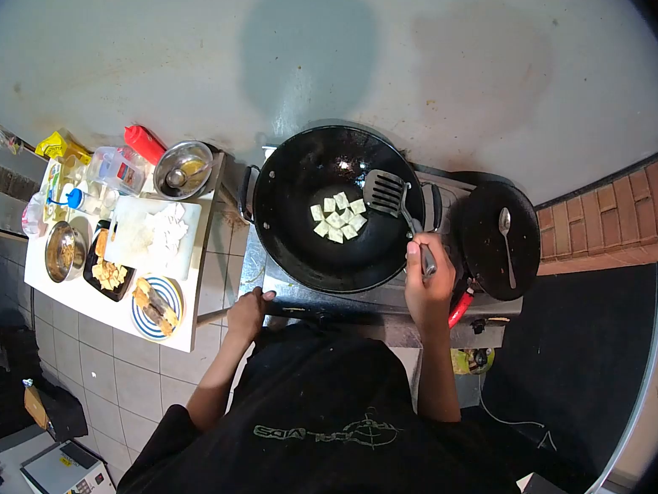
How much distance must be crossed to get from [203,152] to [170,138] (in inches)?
4.59

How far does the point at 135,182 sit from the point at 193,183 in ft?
0.702

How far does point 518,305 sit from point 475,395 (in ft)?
3.458

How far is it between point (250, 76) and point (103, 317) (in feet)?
2.602

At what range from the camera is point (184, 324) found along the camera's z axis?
61.5 cm

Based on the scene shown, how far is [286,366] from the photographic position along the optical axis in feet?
1.233

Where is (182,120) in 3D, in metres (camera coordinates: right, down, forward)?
(-0.382, -0.335, 0.550)

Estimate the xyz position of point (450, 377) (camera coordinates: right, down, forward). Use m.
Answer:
(0.191, 0.201, 0.336)

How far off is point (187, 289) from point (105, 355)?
133.6cm

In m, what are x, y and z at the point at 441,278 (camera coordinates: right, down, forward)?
(0.141, 0.040, 0.305)

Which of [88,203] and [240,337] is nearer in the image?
[240,337]

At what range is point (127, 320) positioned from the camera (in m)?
0.582

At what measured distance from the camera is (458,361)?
3.502 ft

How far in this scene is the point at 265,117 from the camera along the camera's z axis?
537 millimetres

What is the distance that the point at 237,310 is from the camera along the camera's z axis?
463 millimetres

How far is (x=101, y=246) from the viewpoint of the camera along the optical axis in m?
0.596

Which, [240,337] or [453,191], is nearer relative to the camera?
[240,337]

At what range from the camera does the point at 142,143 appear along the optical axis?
548mm

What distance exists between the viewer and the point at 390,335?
65.0cm

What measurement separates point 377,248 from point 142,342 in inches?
59.53
